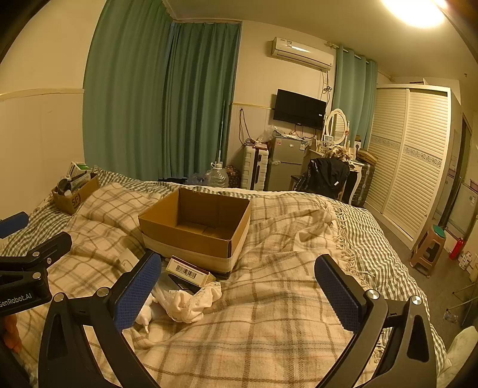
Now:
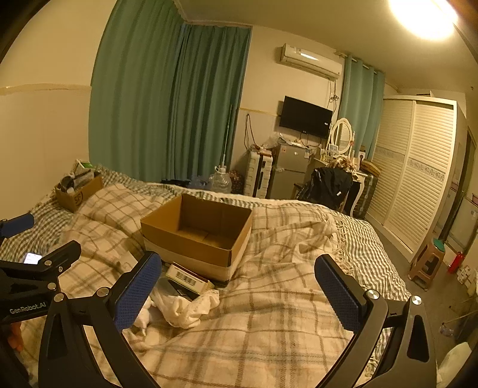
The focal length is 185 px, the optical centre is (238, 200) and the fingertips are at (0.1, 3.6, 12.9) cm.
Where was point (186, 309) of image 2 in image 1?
[188, 303]
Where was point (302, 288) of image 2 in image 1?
[305, 276]
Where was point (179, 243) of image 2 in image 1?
[177, 236]
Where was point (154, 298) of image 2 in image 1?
[155, 295]
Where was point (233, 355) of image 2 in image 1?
[239, 347]
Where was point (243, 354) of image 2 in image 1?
[249, 345]
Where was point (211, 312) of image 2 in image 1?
[213, 305]
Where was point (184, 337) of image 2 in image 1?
[188, 331]
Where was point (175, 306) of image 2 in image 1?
[177, 301]
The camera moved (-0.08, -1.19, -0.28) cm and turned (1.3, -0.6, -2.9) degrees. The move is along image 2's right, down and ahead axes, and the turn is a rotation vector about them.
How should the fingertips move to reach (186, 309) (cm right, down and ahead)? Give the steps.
Match in image 1: (188, 303)
Lens distortion: too large to triangulate
Depth by eye ≈ 23.9 cm
Right of the camera ≈ -8.0 cm
Down from the camera ≈ 16.8 cm
From the fingertips = (right, down, depth) − fingertips = (-8.0, 16.8, 23.9) − (0.1, 3.6, 12.9) = (-8.1, 13.2, 11.0) cm
If I closed now, would that point be between the fingertips? no
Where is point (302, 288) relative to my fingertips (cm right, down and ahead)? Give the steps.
Match in image 1: (305, 276)
Lens distortion: too large to triangulate
Depth by eye ≈ 29.0 cm
Right of the camera ≈ 11.4 cm
Down from the camera ≈ 15.8 cm
From the fingertips = (right, down, depth) − fingertips = (11.4, 15.8, 29.0) − (0.1, 3.6, 12.9) = (11.3, 12.2, 16.1) cm
If I closed now, would that point be between the fingertips? no
